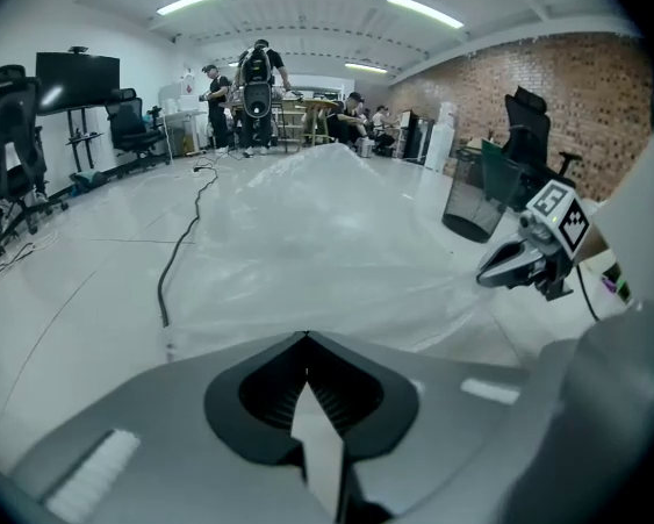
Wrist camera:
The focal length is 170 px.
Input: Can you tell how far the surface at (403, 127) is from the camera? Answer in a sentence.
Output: The z-distance from the camera to the surface at (403, 127) is 3.41 m.
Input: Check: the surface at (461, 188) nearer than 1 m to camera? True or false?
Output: True
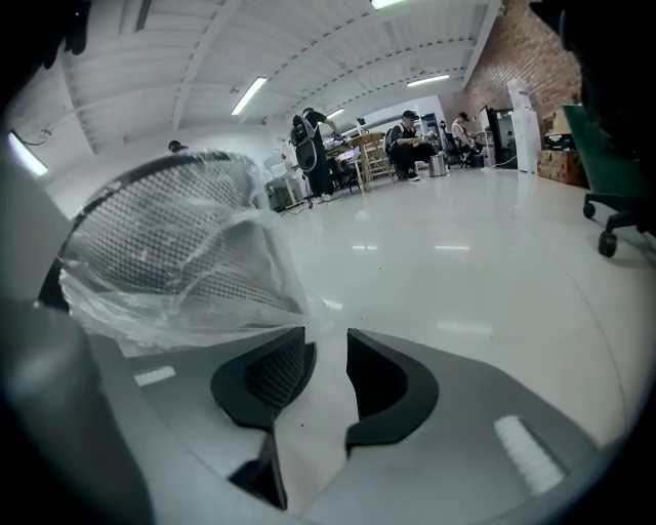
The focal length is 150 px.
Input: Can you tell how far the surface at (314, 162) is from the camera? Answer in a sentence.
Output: The z-distance from the camera to the surface at (314, 162) is 1.89 m.
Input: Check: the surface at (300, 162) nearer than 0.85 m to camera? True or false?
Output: False
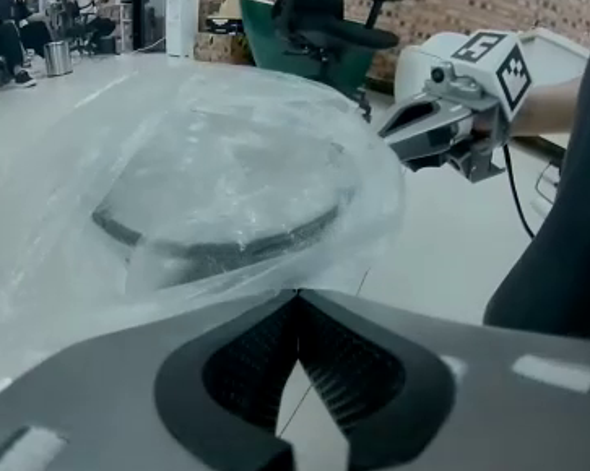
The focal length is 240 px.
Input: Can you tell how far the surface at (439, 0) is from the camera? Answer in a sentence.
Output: The z-distance from the camera to the surface at (439, 0) is 1.15 m.
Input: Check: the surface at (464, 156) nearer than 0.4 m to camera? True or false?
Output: True
